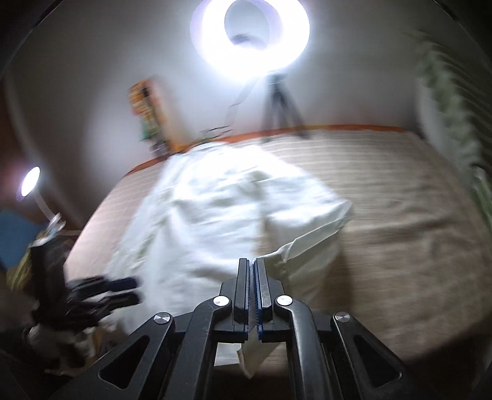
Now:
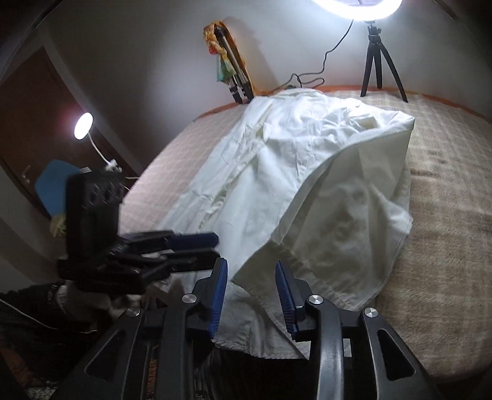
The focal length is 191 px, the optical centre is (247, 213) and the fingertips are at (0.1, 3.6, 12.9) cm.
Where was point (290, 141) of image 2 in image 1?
[192, 200]
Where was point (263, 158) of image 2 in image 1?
[172, 218]
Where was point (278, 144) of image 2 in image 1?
[183, 204]
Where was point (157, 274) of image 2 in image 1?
[105, 311]
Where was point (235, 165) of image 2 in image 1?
[151, 226]
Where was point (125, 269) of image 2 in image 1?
[80, 311]
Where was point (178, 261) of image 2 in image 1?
[117, 300]
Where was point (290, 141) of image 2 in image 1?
[191, 200]
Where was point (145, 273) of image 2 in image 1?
[98, 311]
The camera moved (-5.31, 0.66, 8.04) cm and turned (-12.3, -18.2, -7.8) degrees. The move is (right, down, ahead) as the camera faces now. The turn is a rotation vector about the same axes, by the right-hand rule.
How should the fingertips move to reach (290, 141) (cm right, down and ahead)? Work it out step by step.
Match in image 1: (192, 200)
Lens distortion: too large to triangulate
Estimated depth ≈ 31.1 cm
Right of the camera ≈ 7.5 cm
Down from the camera ≈ -12.7 cm
Offset = (right, down, depth) - fingertips = (7.5, -12.7, 31.1) - (0.1, 3.6, 12.9) = (7.4, -16.3, 18.2) cm
Between the fingers? no
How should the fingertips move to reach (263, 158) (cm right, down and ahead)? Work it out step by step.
Match in image 1: (172, 218)
Lens distortion: too large to triangulate
Estimated depth ≈ 30.8 cm
Right of the camera ≈ 2.7 cm
Down from the camera ≈ -9.1 cm
Offset = (right, down, depth) - fingertips = (2.7, -9.1, 30.8) - (0.1, 3.6, 12.9) = (2.6, -12.7, 17.9) cm
Between the fingers? no
